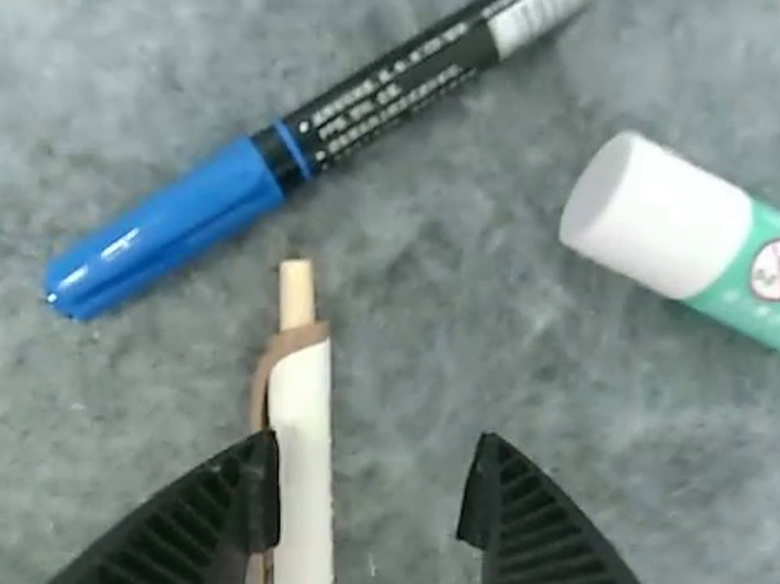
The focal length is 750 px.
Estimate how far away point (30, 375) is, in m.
0.130
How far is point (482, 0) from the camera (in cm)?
11.9
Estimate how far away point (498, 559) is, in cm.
10.1
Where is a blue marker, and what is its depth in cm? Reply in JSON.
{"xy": [254, 171], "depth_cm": 11.7}
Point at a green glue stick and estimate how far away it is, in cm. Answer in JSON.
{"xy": [649, 216], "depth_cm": 11.4}
